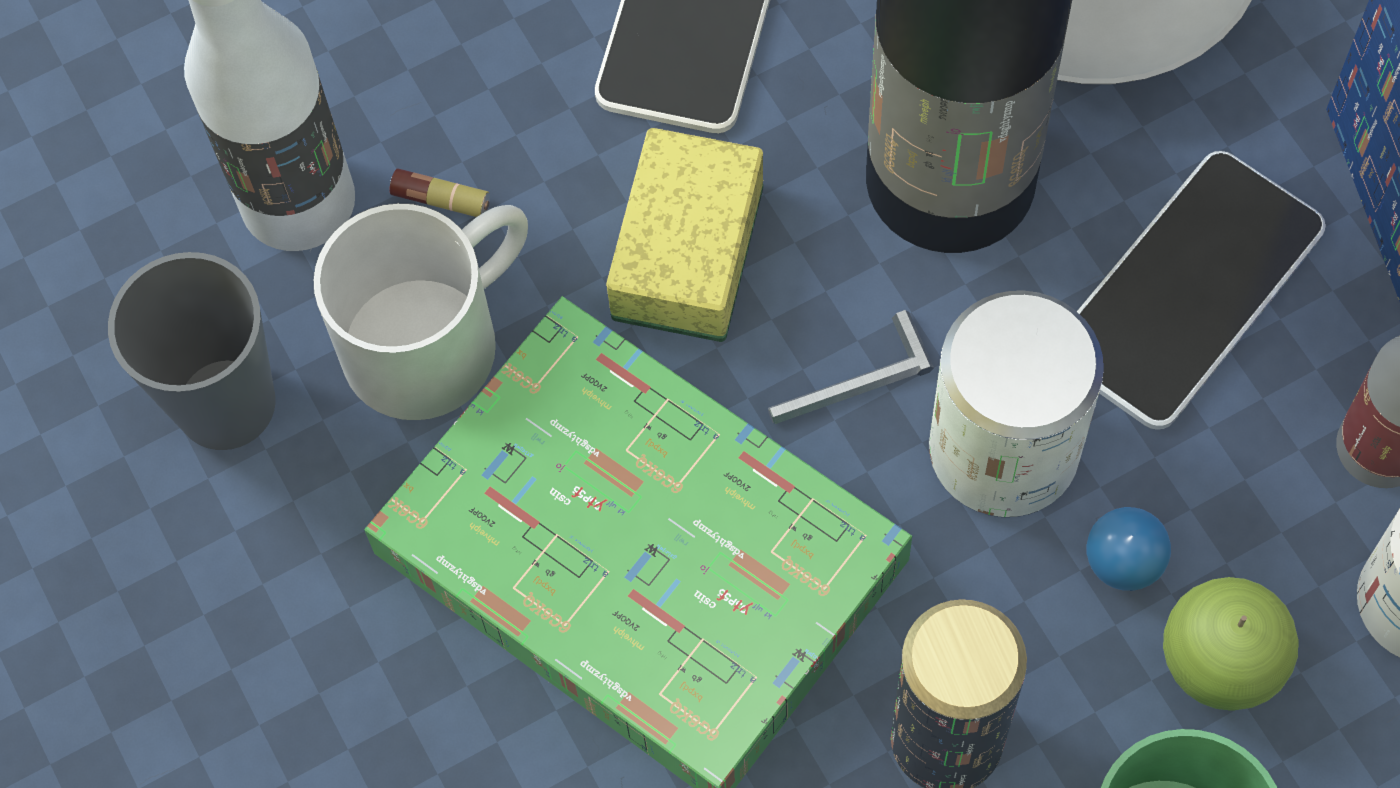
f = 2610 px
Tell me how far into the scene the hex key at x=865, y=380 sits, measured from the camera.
approx. 130 centimeters
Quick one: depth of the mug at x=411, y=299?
approx. 133 centimeters
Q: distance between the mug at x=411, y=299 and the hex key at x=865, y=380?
approx. 23 centimeters
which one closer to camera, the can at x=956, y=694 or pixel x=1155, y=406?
the can at x=956, y=694
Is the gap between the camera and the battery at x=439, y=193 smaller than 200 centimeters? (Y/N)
Y
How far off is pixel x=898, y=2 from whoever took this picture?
approx. 115 centimeters
